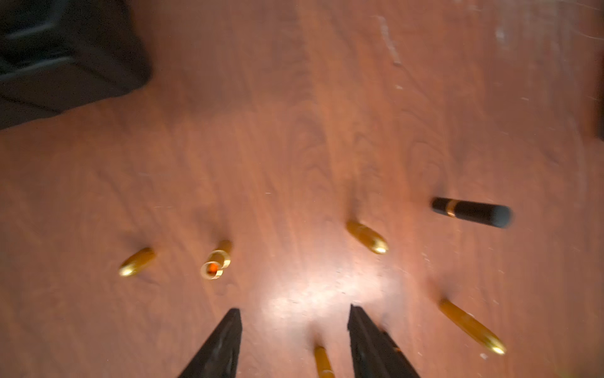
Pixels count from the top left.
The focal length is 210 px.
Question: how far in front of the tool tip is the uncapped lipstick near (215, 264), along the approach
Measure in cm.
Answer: Looks like 9.0 cm.

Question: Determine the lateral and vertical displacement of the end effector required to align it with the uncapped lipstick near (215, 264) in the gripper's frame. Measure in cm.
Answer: The gripper should go 7.8 cm left and 5.9 cm down.

